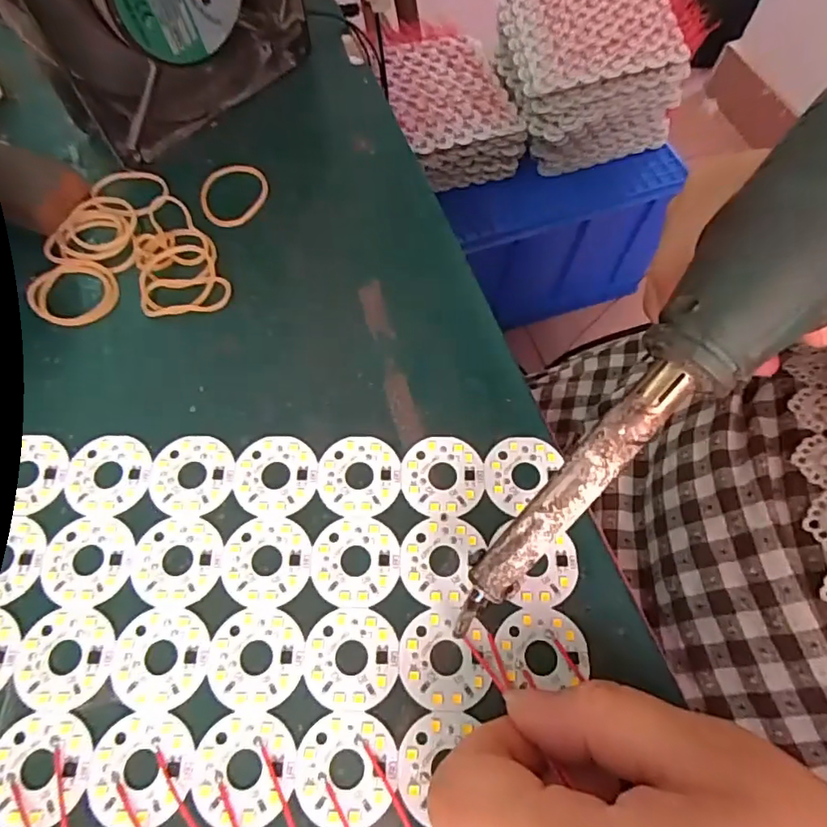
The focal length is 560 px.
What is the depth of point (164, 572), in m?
0.190
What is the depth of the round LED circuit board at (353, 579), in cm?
19.3
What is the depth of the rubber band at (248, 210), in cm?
26.2
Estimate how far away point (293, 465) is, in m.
0.203
